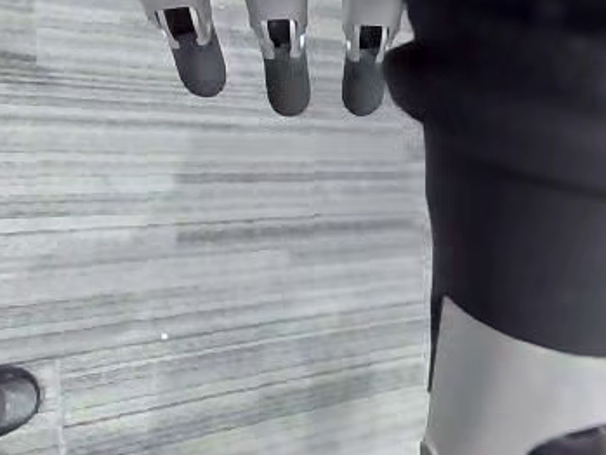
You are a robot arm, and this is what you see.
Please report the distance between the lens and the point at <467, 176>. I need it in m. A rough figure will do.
0.06 m

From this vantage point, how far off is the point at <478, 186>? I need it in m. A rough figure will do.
0.06 m

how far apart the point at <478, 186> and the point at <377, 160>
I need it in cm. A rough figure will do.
67 cm

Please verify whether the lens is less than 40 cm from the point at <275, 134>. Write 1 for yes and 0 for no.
0

